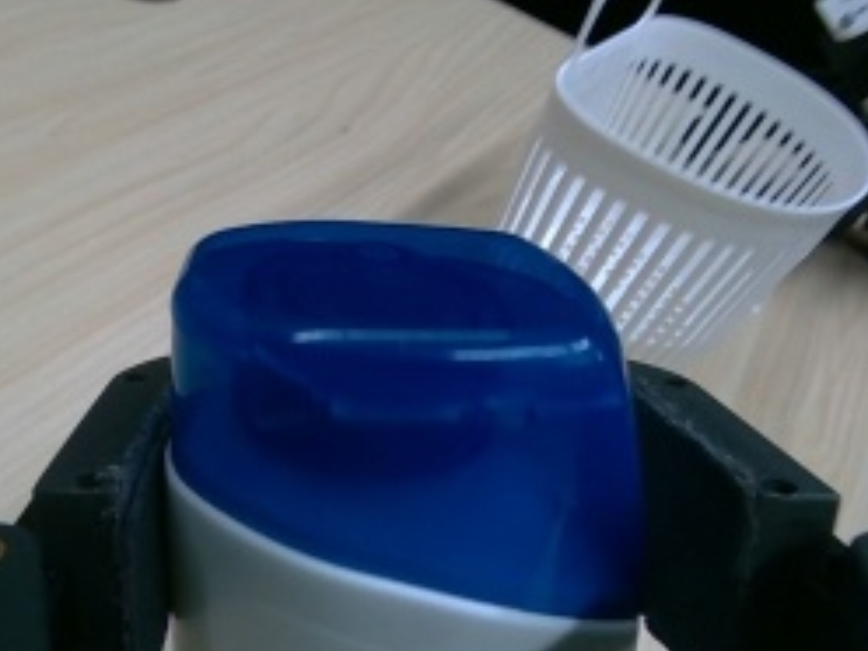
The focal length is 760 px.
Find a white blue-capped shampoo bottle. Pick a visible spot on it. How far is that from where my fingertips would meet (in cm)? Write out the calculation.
Where the fingertips would meet: pixel (394, 411), depth ≈ 11.4 cm
White blue-capped shampoo bottle: pixel (407, 495), depth ≈ 7.2 cm
Ahead = object depth − fingertip depth = 7.2 − 11.4 = -4.2 cm
Right of the fingertips ≈ -0.2 cm
Down from the fingertips ≈ 0.5 cm
Straight-line distance = √(ahead² + right² + down²) = √((-4.2)² + (-0.2)² + 0.5²) = 4.2 cm
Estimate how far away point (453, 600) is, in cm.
7.3
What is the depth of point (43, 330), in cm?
26.9
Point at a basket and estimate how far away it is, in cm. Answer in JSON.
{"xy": [722, 113], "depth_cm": 35.4}
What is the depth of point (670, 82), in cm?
35.4
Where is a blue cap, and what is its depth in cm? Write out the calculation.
Pixel: (404, 404)
Edges: (176, 397), (630, 430)
Apparent size = √((630 − 176)² + (430 − 397)²) = 455 px
Physical size ≈ 4.6 cm
Depth = focal length × physical size ÷ apparent size = 760 × 4.6 ÷ 455 = 7.7 cm
